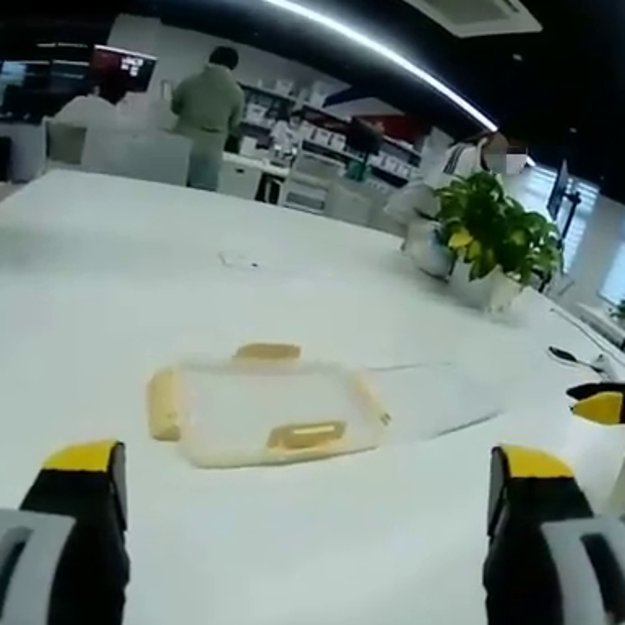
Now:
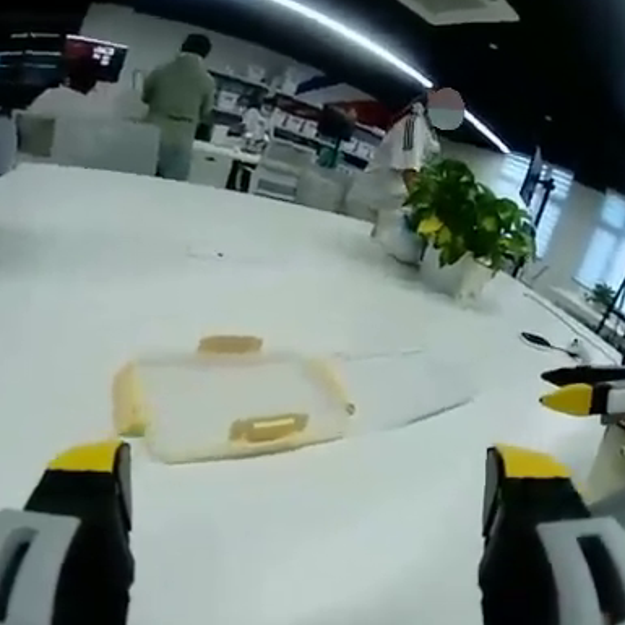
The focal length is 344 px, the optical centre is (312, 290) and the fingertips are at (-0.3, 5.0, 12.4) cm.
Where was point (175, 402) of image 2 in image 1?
[214, 408]
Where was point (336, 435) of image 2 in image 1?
[372, 445]
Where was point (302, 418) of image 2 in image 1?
[341, 425]
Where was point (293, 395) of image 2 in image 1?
[329, 404]
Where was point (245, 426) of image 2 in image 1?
[284, 432]
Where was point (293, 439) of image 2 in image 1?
[329, 447]
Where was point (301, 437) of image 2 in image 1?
[337, 445]
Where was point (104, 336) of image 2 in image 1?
[139, 341]
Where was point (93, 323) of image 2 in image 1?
[127, 328]
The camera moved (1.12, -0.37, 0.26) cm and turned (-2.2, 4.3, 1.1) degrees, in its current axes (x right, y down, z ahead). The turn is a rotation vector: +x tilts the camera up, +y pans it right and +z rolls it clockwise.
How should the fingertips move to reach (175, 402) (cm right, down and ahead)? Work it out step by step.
In image 1: (214, 408)
Lens distortion: too large to triangulate
Estimated depth ~ 24.6 cm
Right of the camera ~ -10.8 cm
Down from the camera ~ 8.8 cm
From the fingertips = (right, down, depth) - fingertips = (-10.8, 8.8, 24.6) - (-0.3, 5.0, 12.4) = (-10.5, 3.8, 12.2) cm
Would the fingertips close on that exact spot? no
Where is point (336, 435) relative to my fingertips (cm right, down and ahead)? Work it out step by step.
In image 1: (372, 445)
Lens distortion: too large to triangulate
Estimated depth ~ 27.3 cm
Right of the camera ~ 2.1 cm
Down from the camera ~ 12.3 cm
From the fingertips = (right, down, depth) - fingertips = (2.1, 12.3, 27.3) - (-0.3, 5.0, 12.4) = (2.4, 7.3, 14.9) cm
Would the fingertips close on that exact spot? no
